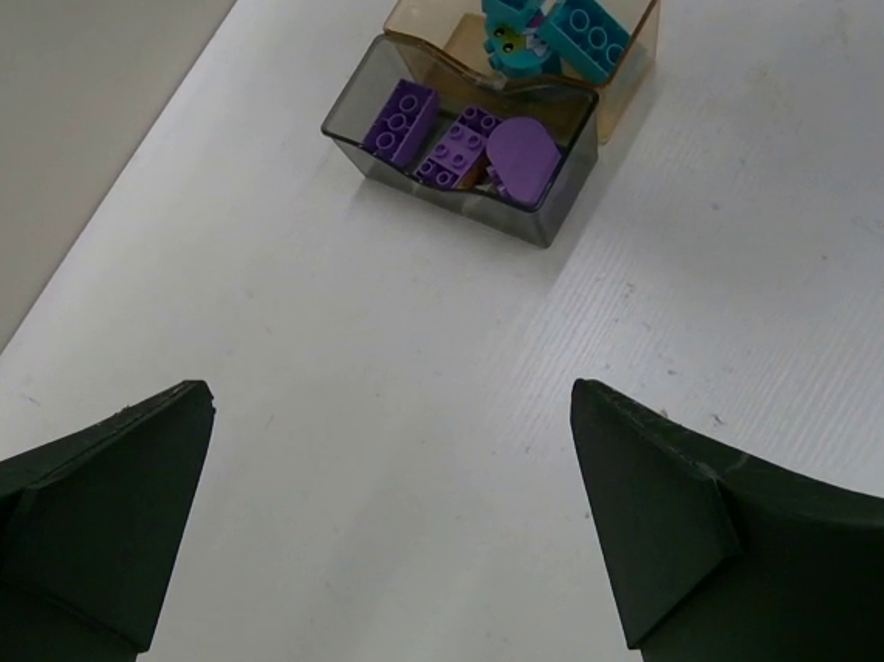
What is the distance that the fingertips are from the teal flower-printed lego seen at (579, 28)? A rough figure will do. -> My estimate: 32 cm.
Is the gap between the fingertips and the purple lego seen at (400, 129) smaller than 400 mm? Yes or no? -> yes
